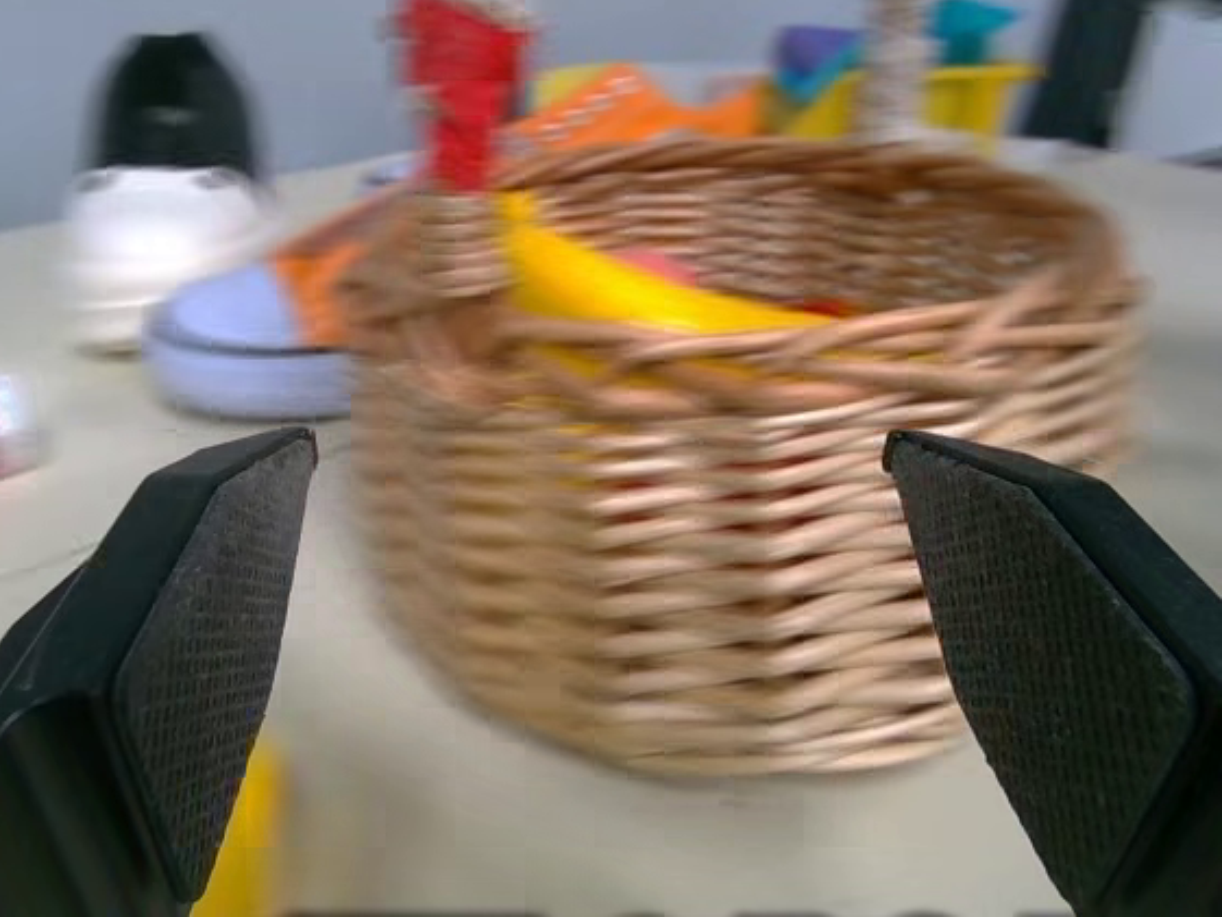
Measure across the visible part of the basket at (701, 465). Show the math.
Physical size ≈ 17.0 cm
Edges: (378, 571), (1133, 324)
Size in pixels = √((1133 − 378)² + (571 − 324)²) = 794 px
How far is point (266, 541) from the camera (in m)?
0.085
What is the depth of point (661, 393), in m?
0.145
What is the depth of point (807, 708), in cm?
16.5
